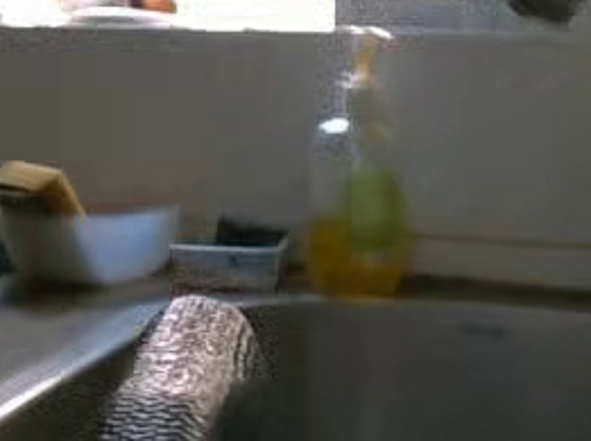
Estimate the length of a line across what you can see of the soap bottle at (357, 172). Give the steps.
Actual size ≈ 18.7 cm
Edges: (357, 30), (357, 295)
Apparent size = 295 − 30 = 265 px
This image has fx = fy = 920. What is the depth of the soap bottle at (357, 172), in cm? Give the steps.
Depth = focal length × actual size / apparent size = 920 × 18.7 / 265 = 64.9 cm
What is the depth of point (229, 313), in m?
0.098
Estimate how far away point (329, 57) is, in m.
0.699
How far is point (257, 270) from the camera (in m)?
0.665
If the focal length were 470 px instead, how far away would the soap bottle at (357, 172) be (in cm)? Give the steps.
Depth = focal length × actual size / apparent size = 470 × 18.7 / 265 = 33.2 cm
